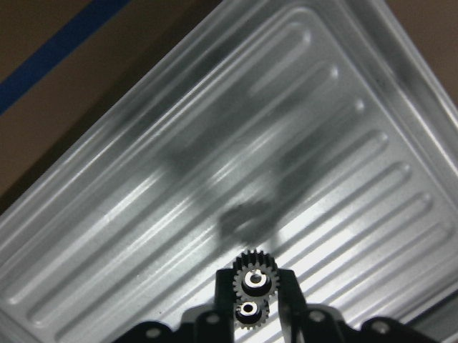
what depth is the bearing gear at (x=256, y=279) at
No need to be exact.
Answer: 6 in
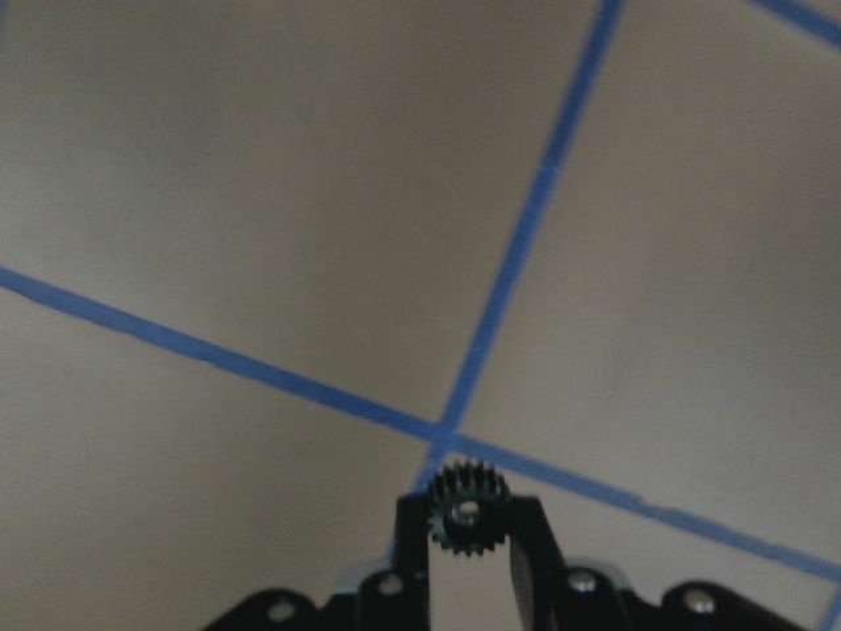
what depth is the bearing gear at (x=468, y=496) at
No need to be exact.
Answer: 6 in
